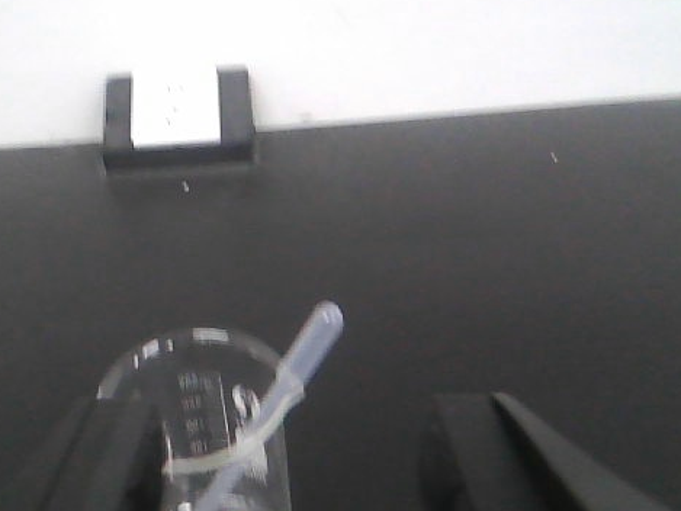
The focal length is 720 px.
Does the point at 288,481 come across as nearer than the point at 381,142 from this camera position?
Yes

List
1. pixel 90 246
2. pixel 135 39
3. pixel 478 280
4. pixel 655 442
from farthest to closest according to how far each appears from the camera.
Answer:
pixel 135 39
pixel 90 246
pixel 478 280
pixel 655 442

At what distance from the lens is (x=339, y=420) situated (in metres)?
0.39

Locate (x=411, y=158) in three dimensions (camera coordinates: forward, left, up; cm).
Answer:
(68.4, -6.7, 9.2)

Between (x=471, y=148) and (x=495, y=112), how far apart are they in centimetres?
9.6

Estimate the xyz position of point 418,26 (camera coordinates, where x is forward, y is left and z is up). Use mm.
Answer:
(724, -78, 229)

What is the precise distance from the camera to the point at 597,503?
0.08 meters

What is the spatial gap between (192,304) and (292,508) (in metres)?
0.19

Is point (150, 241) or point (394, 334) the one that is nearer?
point (394, 334)

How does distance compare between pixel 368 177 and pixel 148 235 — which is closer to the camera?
pixel 148 235

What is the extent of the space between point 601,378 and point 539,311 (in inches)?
2.66

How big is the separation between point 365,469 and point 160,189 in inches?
14.83

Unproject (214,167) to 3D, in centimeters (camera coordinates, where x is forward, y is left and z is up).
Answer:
(68.3, 12.2, 8.5)

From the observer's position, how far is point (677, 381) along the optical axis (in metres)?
0.42

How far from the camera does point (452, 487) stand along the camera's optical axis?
0.323 ft

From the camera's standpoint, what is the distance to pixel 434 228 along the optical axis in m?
0.57

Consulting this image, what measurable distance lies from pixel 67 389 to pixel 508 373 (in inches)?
10.29

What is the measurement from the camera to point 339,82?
0.75m

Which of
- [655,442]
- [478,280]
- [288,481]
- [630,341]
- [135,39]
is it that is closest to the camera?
[288,481]

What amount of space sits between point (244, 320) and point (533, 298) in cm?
19.4

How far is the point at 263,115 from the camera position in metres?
0.76

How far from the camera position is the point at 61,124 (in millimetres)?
737

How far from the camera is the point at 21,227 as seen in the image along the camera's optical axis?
597 mm
